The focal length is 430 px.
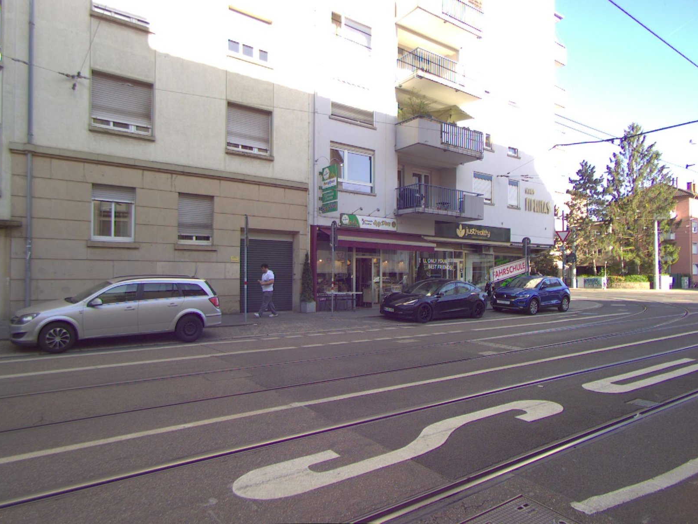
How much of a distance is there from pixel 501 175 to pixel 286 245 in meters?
13.8

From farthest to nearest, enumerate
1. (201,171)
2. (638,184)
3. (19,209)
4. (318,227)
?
(638,184) → (318,227) → (201,171) → (19,209)

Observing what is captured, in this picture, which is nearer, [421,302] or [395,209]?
[421,302]

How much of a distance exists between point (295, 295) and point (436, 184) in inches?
307

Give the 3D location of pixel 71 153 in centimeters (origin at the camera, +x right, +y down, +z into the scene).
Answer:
(-791, -295, 1183)

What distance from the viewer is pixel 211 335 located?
1052cm

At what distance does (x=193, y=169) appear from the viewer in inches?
547

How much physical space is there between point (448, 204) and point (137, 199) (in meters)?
14.7

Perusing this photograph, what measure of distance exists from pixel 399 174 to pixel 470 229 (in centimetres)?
468

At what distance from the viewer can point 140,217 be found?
42.6 ft

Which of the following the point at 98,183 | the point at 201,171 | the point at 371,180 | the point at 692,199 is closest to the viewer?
the point at 98,183

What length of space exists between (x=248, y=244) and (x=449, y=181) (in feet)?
37.2

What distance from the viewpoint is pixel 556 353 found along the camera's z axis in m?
8.05

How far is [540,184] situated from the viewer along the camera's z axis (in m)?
26.5

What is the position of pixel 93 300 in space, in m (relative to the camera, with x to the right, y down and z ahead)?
(-5.43, 0.78, 8.85)

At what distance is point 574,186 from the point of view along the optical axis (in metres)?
60.4

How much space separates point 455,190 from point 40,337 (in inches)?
727

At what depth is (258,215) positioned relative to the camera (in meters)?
15.4

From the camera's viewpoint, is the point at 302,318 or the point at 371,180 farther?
the point at 371,180

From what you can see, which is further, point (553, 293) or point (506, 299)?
point (553, 293)

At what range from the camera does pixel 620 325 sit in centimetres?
1257

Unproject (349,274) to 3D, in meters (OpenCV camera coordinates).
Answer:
(0.01, 0.57, 20.50)

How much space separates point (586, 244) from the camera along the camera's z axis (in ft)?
190
